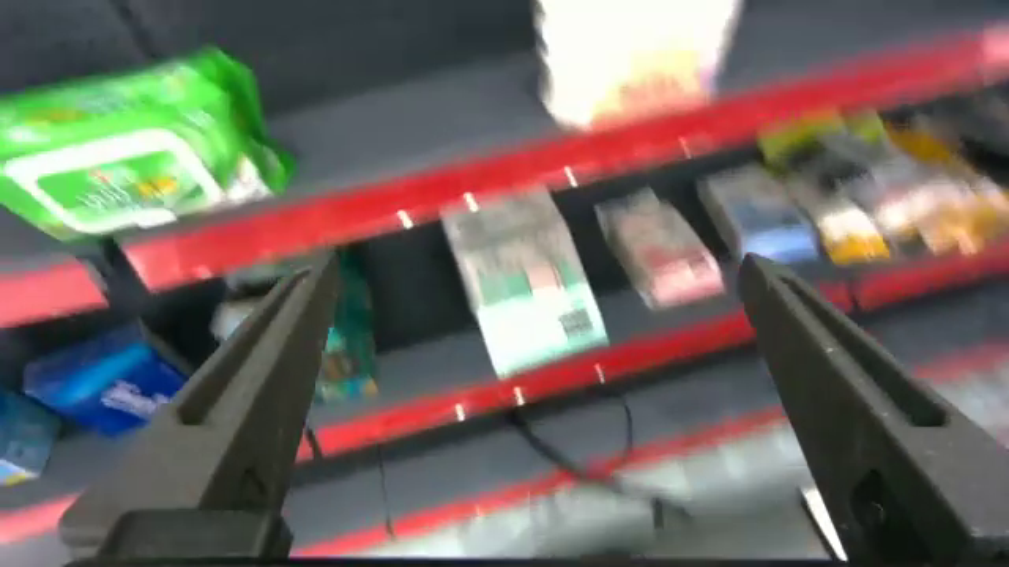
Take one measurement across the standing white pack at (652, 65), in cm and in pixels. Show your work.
Real span: about 14.5 cm
Edges: (541, 65), (721, 65)
Span in pixels = 721 - 541 = 180 px
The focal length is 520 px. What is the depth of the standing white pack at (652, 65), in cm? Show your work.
Depth = focal length * real span / span in pixels = 520 * 14.5 / 180 = 41.9 cm
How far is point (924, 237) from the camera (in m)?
0.852
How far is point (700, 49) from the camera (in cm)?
40.6
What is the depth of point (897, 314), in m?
1.171
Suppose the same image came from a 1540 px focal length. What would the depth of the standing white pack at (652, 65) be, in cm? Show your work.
Depth = focal length * real span / span in pixels = 1540 * 14.5 / 180 = 124.1 cm
